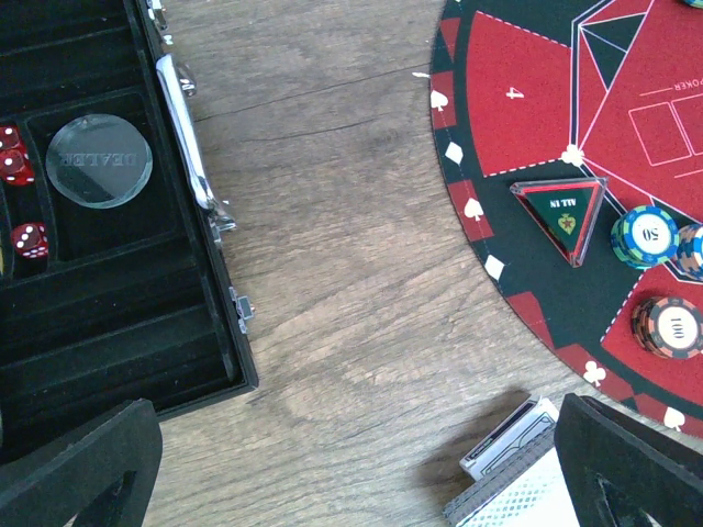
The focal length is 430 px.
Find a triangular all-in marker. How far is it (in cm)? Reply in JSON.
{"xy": [565, 205], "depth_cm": 29.5}
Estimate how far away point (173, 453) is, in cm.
25.0
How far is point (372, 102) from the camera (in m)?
0.305
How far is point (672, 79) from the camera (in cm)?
32.7
